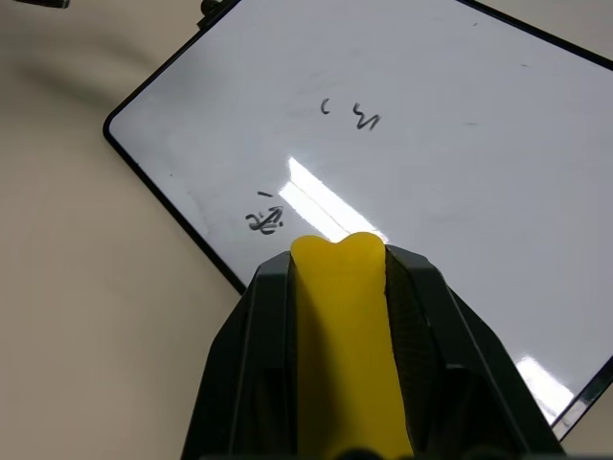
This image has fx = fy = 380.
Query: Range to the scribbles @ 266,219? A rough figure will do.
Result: Approximately 17 centimetres.
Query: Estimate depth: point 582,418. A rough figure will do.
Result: Estimated at 12 centimetres.
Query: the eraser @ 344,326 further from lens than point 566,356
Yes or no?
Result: No.
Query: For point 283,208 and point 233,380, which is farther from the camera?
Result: Point 283,208 is the more distant one.
